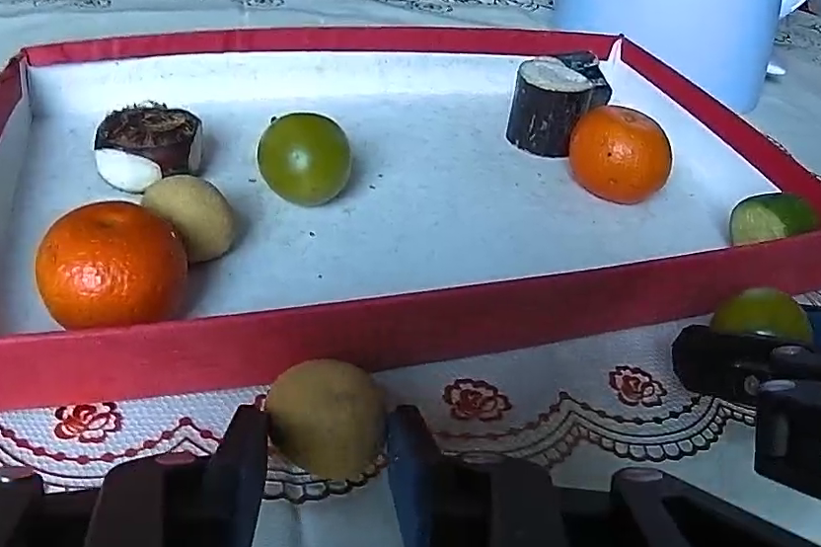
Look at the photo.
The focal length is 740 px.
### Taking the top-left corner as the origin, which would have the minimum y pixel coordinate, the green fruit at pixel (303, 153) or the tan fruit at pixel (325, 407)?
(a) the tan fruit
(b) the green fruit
b

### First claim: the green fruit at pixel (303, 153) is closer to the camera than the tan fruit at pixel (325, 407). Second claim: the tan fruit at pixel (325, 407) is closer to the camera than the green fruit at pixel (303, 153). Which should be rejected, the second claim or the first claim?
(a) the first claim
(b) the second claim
a

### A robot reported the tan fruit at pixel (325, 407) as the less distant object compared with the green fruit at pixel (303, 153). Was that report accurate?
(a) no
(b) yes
b

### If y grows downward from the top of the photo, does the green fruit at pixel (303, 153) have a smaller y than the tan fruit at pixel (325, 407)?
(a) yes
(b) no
a

